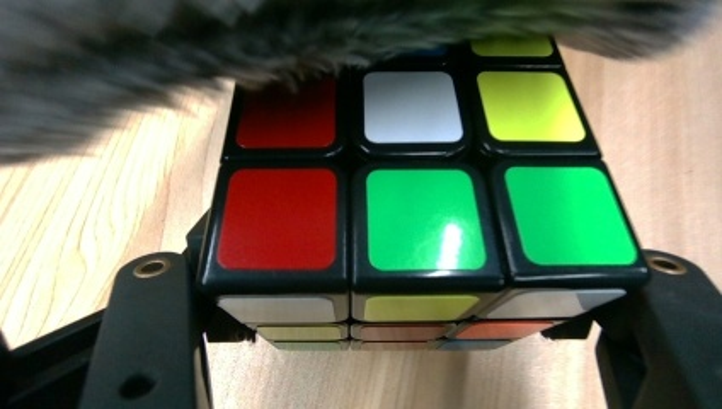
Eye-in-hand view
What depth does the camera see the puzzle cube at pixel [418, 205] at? 6.4cm
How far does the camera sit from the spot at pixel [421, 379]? 12.1cm
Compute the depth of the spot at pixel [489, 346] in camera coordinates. 11.5cm
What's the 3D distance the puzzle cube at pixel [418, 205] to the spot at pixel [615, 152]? 12.2cm
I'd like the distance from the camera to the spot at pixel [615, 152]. 14.3cm
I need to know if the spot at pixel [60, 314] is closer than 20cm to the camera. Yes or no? yes
